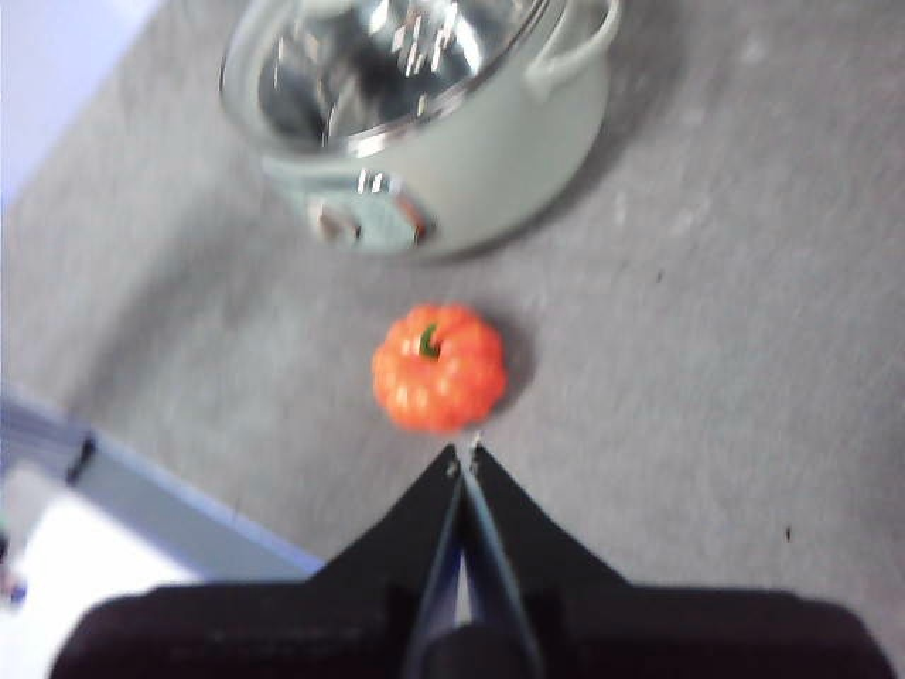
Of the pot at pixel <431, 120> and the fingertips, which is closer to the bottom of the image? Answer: The fingertips.
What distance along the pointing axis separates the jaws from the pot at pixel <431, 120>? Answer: 24.3 cm.
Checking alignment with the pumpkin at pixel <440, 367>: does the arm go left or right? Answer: Left.
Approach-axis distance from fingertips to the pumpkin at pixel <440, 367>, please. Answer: 22.9 cm.
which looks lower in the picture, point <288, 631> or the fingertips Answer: Point <288, 631>.
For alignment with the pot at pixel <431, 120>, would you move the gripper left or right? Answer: Left.
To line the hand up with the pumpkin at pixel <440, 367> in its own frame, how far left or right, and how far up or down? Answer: Left by 1.3 cm; down by 8.0 cm.
